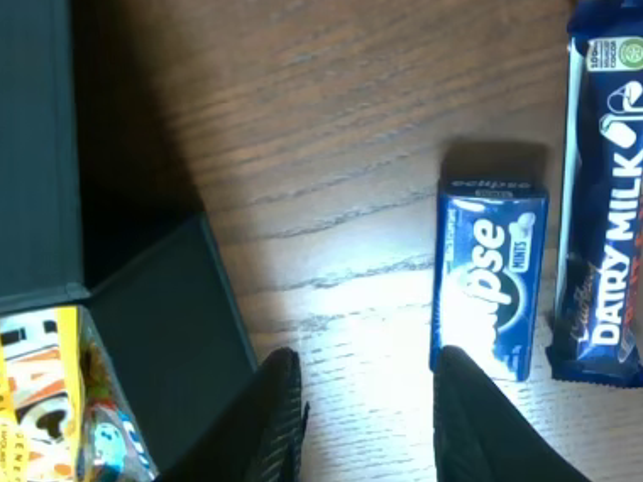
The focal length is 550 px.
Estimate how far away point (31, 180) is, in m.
0.167
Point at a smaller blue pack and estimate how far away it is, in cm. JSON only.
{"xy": [491, 210], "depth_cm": 19.3}
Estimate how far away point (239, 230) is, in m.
0.235
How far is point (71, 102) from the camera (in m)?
0.168
